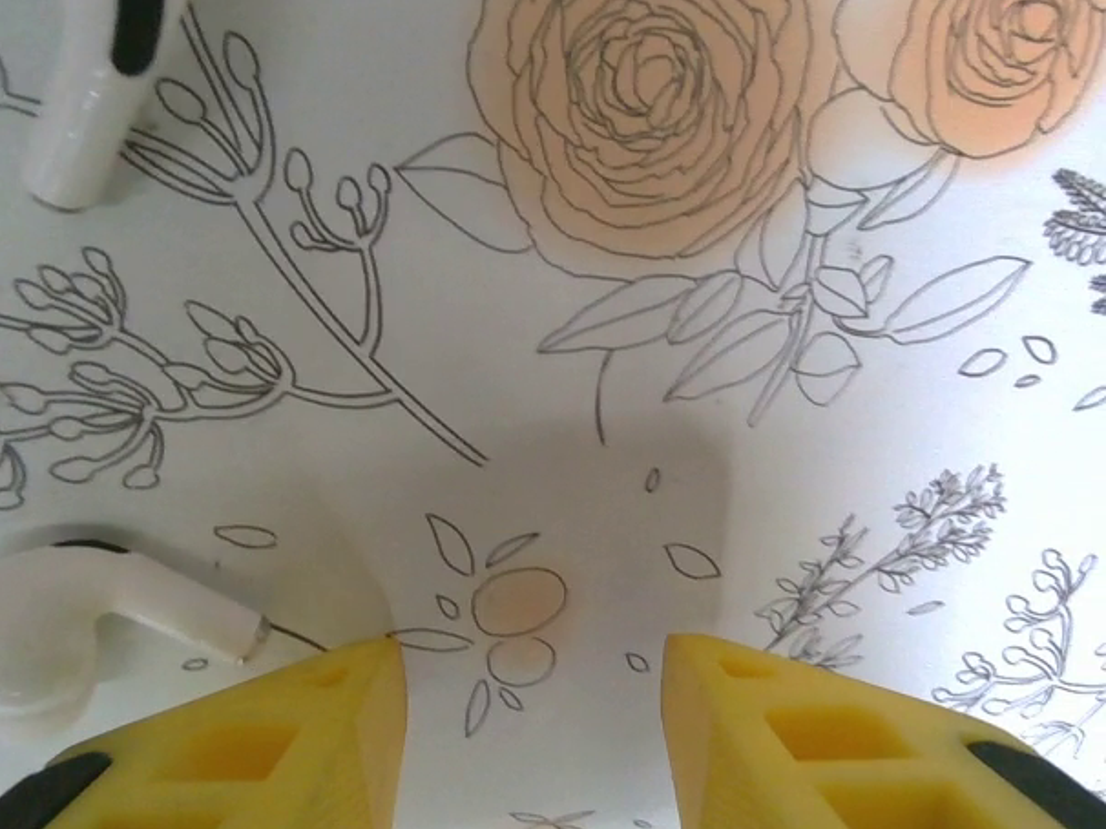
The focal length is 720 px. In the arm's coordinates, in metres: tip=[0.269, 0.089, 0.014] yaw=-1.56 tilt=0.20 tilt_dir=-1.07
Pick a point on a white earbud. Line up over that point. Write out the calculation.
White earbud: pixel (86, 630)
Where the gripper would land: (529, 648)
Error right in the image ≈ -0.053 m
Error up in the image ≈ 0.013 m
Image right, in the arm's axes = (cos(yaw), sin(yaw)) = (cos(-1.56), sin(-1.56)) = (0.011, -1.000)
Image up, in the arm's axes = (-sin(yaw), cos(yaw)) = (1.000, 0.011)
Move = error right × image right + error up × image up = -0.053 × (0.011, -1.000) + 0.013 × (1.000, 0.011) = (0.012, 0.053) m
Goal = tip + move = (0.269, 0.089) + (0.012, 0.053) = (0.281, 0.142) m
Length of the move = √(0.012² + 0.053²) = 0.054 m
Lined up to begin with (within 0.02 m)? 0.054 ≥ 0.02, so no
